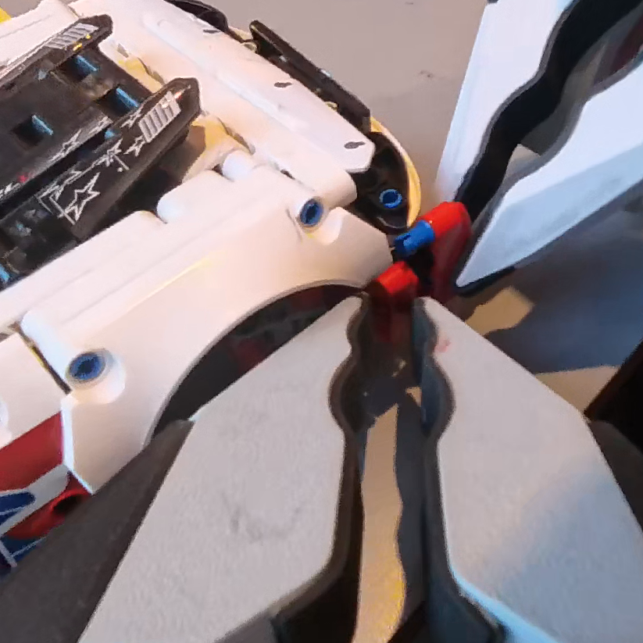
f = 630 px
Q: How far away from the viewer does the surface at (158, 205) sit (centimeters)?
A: ~12.6 centimeters
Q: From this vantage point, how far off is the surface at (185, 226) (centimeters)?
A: ~12.0 centimeters
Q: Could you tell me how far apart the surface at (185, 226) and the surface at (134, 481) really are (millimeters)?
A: ~51 millimeters
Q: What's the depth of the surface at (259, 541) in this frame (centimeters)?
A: ~7.6 centimeters
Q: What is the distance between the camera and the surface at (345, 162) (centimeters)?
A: ~13.0 centimeters
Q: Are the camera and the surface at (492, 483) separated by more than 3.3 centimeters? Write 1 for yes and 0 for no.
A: 1
